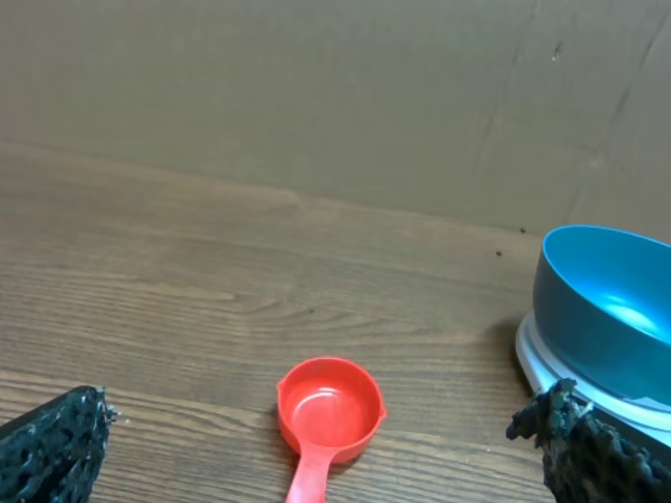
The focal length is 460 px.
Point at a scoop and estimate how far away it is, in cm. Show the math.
Position in the image: (329, 411)
Edges: (281, 430), (375, 430)
Apparent size = 375 − 281 = 94 px
Actual size ≈ 5.6 cm
Distance from the camera = focal length × actual size ÷ apparent size = 460 × 5.6 ÷ 94 = 27.4 cm
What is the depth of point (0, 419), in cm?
26.0
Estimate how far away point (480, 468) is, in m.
0.285
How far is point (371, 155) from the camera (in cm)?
58.5
